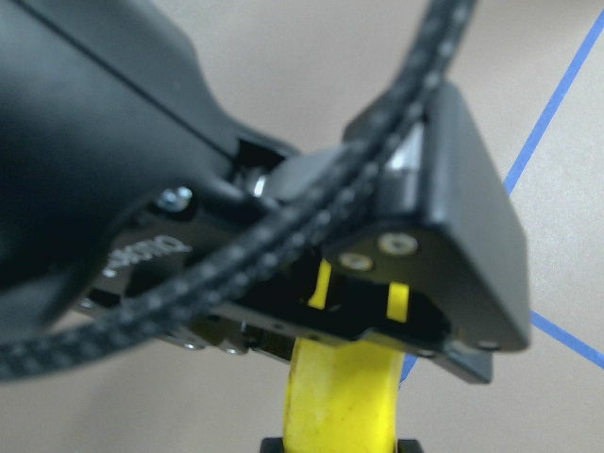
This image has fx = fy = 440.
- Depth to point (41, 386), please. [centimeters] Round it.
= 34
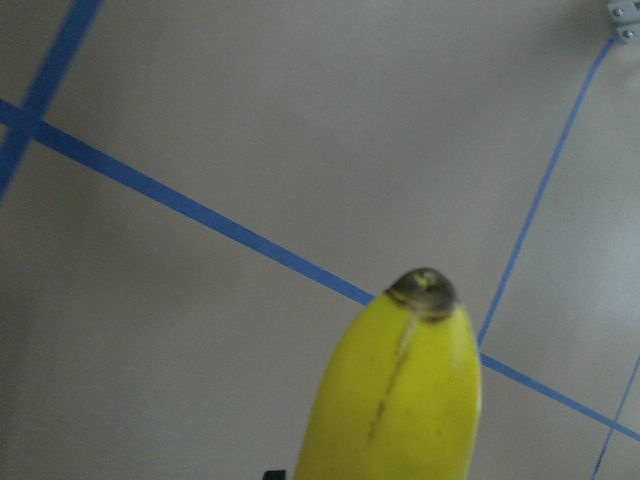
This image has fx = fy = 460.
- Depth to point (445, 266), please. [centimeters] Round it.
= 40
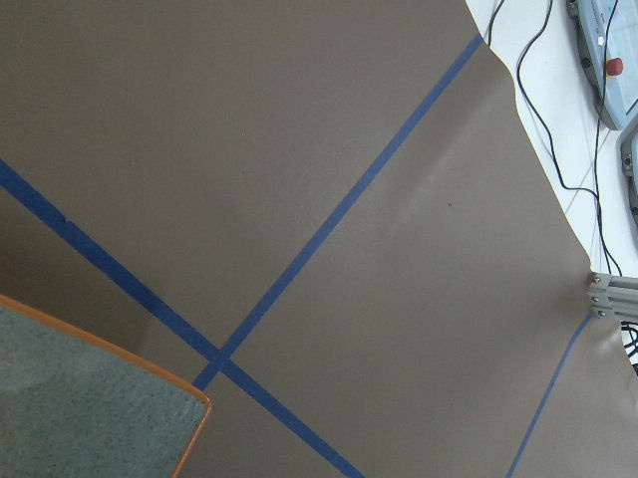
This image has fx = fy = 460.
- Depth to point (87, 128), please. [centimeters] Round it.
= 26
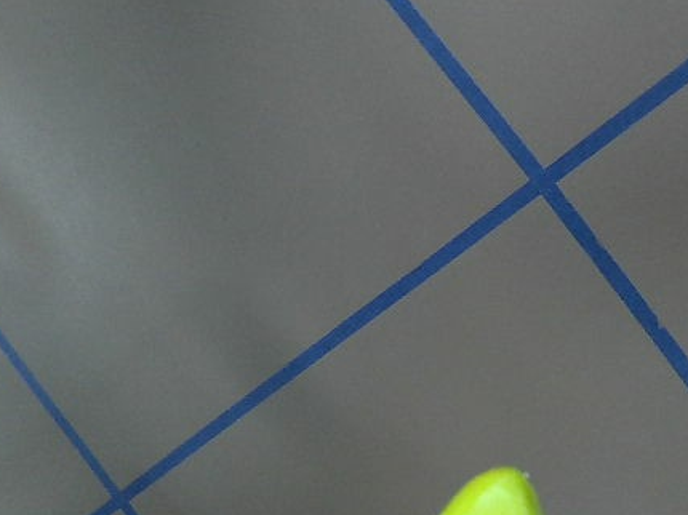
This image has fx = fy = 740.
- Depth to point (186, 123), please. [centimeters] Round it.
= 49
